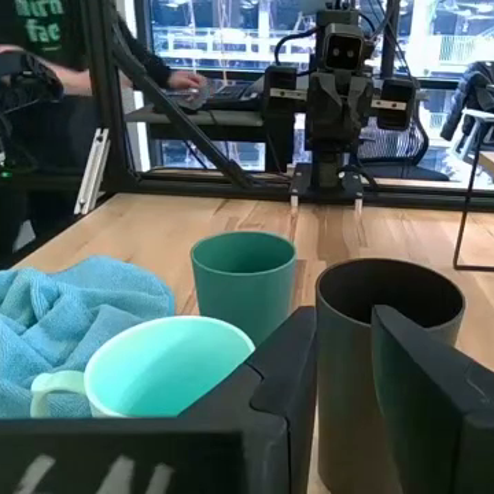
For a loop over y counting down from height-1 in top-left-origin pixel coordinates, which is reached first, the light turquoise mug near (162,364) or the teal cup near (240,260)?
The light turquoise mug.
If the camera were level and pointing due north, would the light turquoise mug be toward the west or east?
West.
Which way should the light turquoise mug be pushed to move it toward the middle of the photo, right or left?
Right.
Picture a shutter sliding up over the image from the bottom. Which gets covered first: the black cup near (362,283) or the light turquoise mug?
The light turquoise mug.
If this image were shown on a transparent display and viewed from its back, is the black cup near (362,283) to the right or left of the teal cup near (240,260)?
Left.
Is the black cup near (362,283) farther from the left or right edge of the photo?
Left.
